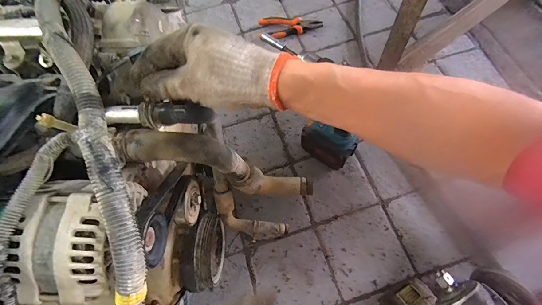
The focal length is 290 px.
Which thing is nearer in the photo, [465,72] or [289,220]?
[289,220]

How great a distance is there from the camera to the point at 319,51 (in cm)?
82.7

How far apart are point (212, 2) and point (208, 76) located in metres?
0.785

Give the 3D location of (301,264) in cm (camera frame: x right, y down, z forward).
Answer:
(6.3, 23.0, 58.8)

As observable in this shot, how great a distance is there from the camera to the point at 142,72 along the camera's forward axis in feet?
0.968

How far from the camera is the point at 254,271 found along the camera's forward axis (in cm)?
59.1

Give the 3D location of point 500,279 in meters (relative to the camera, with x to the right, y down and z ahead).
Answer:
(0.398, 0.219, 0.494)

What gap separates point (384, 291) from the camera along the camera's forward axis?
1.804 ft

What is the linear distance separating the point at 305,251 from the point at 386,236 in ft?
0.565

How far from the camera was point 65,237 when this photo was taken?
0.781 feet

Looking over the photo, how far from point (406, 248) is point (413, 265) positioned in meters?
0.035

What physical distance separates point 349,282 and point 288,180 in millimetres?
248

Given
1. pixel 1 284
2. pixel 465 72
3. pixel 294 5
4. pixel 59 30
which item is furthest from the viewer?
pixel 294 5

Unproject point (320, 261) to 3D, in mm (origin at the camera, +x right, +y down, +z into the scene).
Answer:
(101, 224, 586)

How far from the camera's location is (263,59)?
0.256 meters

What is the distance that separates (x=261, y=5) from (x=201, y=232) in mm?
750

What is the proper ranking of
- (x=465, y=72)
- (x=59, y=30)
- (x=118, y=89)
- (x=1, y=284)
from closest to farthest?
(x=1, y=284) → (x=59, y=30) → (x=118, y=89) → (x=465, y=72)

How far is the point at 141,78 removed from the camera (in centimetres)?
29.8

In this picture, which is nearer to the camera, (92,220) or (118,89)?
(92,220)

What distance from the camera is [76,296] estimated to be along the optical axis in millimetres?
242

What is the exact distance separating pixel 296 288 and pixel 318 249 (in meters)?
0.088

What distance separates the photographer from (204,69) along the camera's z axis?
0.256 meters
